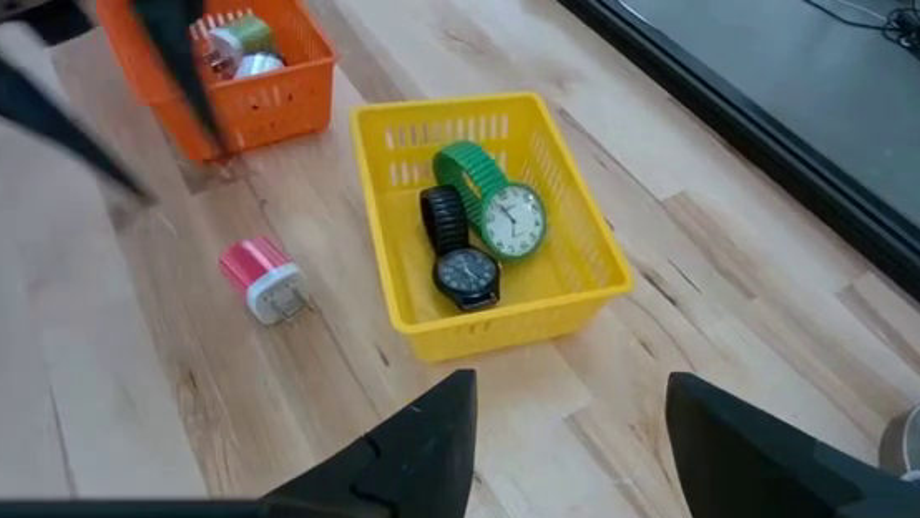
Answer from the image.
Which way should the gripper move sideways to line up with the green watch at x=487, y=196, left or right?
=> Left
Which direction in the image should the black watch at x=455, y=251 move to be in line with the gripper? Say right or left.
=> Right
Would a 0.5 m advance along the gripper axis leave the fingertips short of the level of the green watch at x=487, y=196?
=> Nope
